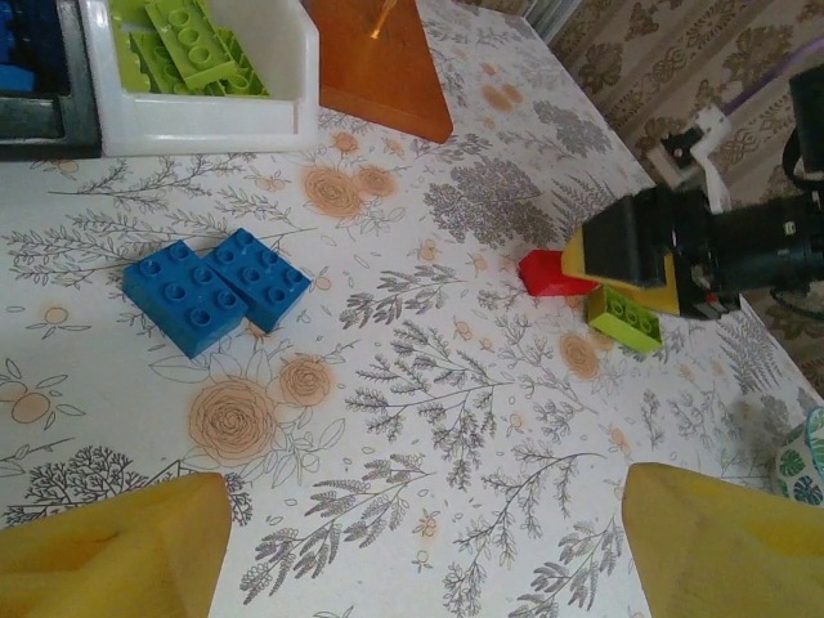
How far should the hand move laterally to line up with the lime brick located at (613, 314)?
A: 0.153 metres to the right
B: 0.153 metres to the left
A
How far the fingers are from the blue brick located at (170, 283)?
A: 0.266 metres
B: 0.084 metres
C: 0.124 metres
D: 0.181 metres
D
My fingers need to get to the white bin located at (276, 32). Left or right, up or down, forward or back, by how much each?
A: 0.088 metres to the left / 0.091 metres down / 0.275 metres forward
B: 0.088 metres to the right / 0.091 metres up / 0.275 metres forward
C: 0.088 metres to the right / 0.091 metres down / 0.275 metres forward
D: 0.088 metres to the left / 0.091 metres up / 0.275 metres forward
D
Estimate the sideways and vertical offset of the orange board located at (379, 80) from the gripper's line of sight.
A: 0.034 metres to the right / 0.062 metres up
B: 0.034 metres to the left / 0.062 metres down
C: 0.034 metres to the left / 0.062 metres up
D: 0.034 metres to the right / 0.062 metres down
C
How deep is the lime brick located at (613, 314) relative to the fingertips, in the gripper's pointing direction?
A: 0.286 metres
B: 0.198 metres
A
Looking down the gripper's axis, how far ahead of the tips is the orange board?
A: 2.141 metres
B: 1.206 metres
C: 0.680 metres
D: 0.383 metres
D
